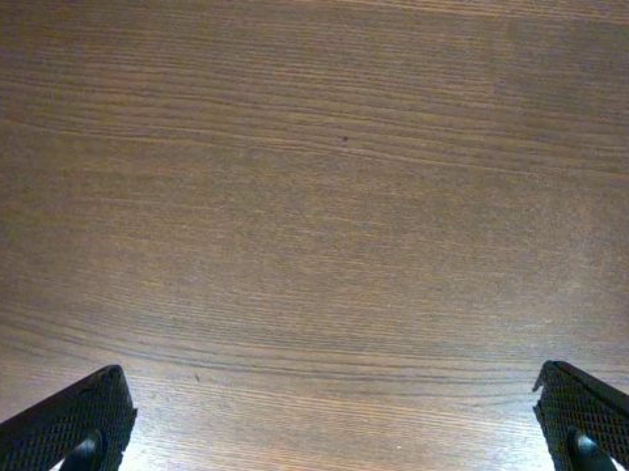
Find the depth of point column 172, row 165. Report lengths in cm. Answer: 31.4 cm from the camera.
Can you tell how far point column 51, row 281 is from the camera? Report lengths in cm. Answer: It's about 33.1 cm away.
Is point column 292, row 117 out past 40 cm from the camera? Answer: No.
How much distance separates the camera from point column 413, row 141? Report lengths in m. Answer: I'd say 0.294 m.
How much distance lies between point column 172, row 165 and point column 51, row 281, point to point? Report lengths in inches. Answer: About 5.1 in.
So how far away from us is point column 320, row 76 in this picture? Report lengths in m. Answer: Close to 0.299 m.
